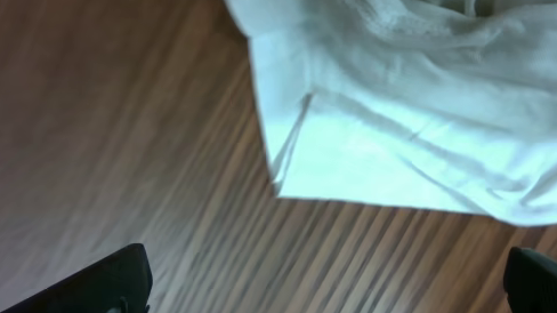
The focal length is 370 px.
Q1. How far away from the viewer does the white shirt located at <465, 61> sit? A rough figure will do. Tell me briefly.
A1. Roughly 12 cm from the viewpoint.

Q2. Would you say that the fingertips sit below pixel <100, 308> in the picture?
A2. No.

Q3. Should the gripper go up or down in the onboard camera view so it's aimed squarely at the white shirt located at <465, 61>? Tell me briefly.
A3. Up, as the camera sees it.

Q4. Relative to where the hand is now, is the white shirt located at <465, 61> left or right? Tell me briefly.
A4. Right.

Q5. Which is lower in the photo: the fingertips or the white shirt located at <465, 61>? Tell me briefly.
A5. In the photo, the fingertips appear lower than the white shirt located at <465, 61>.

